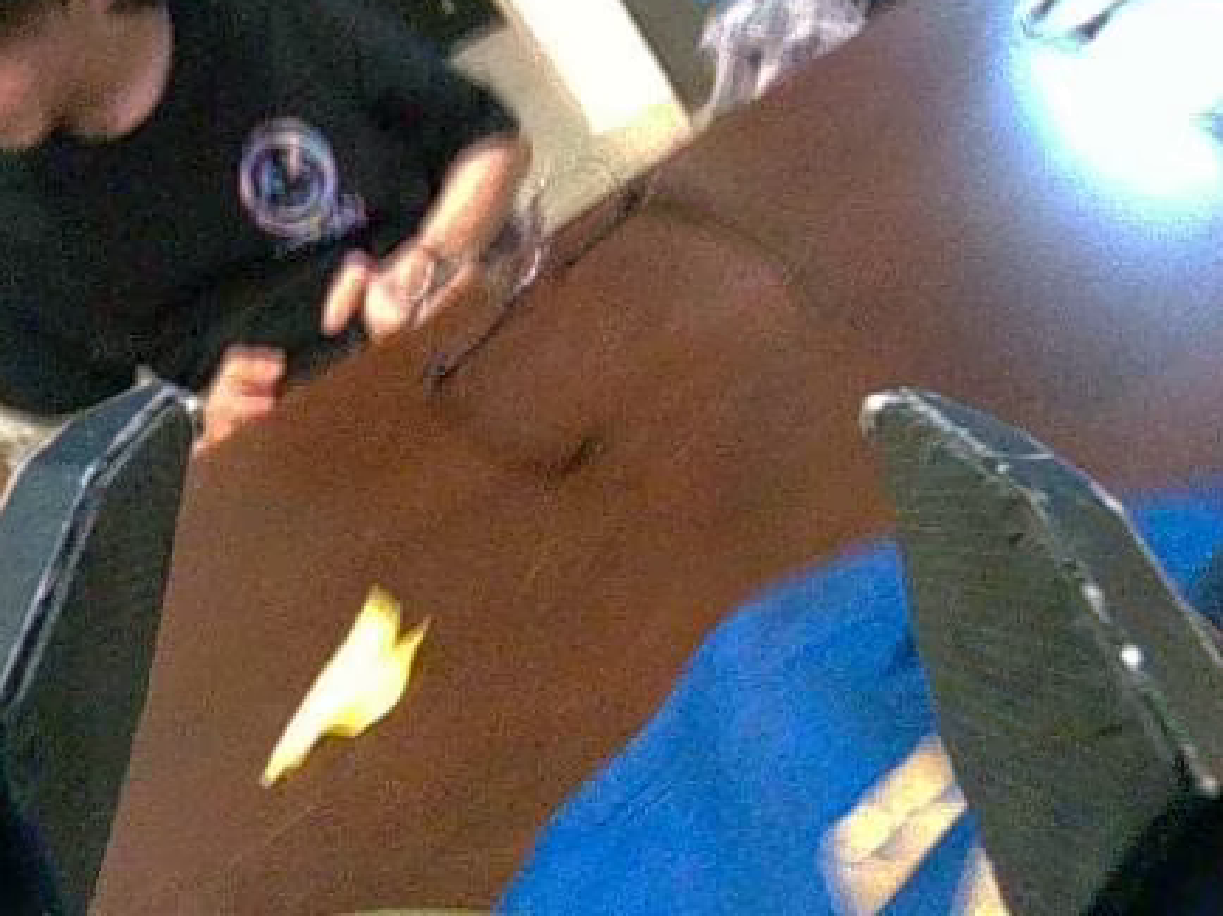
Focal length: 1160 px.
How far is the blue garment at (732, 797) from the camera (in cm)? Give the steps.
Real span ≈ 10.3 cm
Endpoints: (533, 854), (916, 746)
Span in pixels = √((916 − 533)² + (854 − 746)²) = 398 px
Depth = focal length × real span / span in pixels = 1160 × 10.3 / 398 = 30.0 cm
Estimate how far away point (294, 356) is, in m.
0.855
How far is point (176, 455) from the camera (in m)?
0.106
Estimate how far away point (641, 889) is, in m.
0.276
